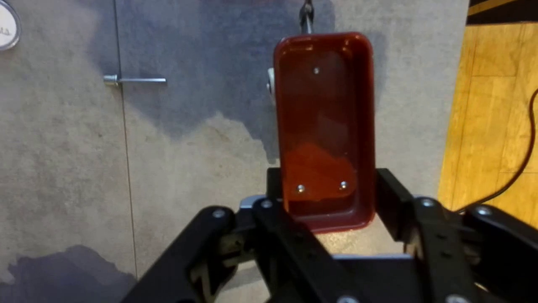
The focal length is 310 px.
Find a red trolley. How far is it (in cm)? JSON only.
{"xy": [325, 126], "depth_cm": 16.3}
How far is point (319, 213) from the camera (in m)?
0.17
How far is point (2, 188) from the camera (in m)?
0.22
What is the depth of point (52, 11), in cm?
19.4
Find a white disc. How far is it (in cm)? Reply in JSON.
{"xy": [6, 26], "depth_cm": 19.3}
